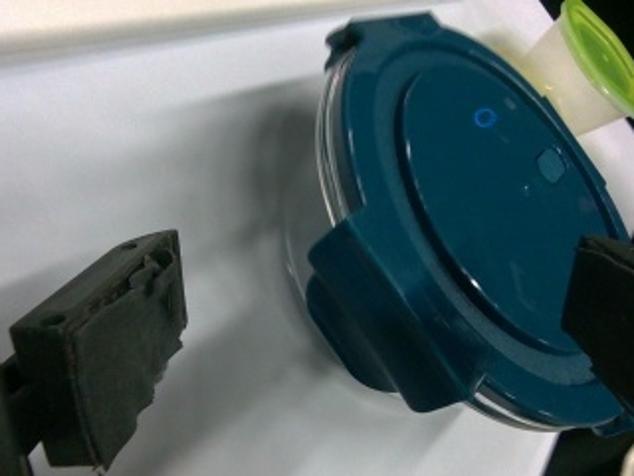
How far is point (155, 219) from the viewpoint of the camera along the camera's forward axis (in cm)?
14.5

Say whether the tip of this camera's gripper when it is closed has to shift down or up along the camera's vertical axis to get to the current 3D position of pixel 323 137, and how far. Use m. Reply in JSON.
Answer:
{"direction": "up", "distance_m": 0.031}

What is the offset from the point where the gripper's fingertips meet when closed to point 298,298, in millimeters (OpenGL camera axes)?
(-22, -16, -50)

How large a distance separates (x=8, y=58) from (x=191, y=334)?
104 millimetres

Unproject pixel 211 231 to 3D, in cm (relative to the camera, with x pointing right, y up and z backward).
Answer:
(-3.8, 0.2, -15.4)

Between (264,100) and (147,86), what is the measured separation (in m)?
0.050

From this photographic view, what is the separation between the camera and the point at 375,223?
91 millimetres

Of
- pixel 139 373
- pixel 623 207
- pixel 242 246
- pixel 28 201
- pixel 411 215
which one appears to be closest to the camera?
pixel 139 373

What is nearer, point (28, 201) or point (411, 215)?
point (411, 215)

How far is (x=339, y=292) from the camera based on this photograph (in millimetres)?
93

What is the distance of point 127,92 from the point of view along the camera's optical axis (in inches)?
6.26

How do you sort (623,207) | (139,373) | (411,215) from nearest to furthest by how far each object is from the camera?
(139,373) → (411,215) → (623,207)

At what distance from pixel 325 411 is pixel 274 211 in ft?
0.254

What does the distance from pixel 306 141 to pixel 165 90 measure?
2.47 inches

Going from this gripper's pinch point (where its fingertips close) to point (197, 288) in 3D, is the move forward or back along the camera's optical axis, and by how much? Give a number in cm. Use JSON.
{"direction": "forward", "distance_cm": 3.1}

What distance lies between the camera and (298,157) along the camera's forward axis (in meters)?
0.191

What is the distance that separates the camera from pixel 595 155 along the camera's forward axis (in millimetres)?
381

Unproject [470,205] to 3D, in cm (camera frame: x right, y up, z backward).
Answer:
(4.0, 0.9, -11.1)

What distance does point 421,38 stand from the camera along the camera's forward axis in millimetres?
143

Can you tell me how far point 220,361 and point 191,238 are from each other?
0.043 meters

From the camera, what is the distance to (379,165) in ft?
0.328

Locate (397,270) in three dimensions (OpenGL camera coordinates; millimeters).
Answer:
(17, -7, -89)

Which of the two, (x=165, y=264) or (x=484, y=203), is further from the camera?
(x=484, y=203)

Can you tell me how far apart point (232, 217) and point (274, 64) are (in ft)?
0.293

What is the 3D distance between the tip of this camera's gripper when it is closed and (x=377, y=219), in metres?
0.023

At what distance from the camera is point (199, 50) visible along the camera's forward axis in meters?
0.185

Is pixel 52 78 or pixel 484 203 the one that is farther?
pixel 52 78
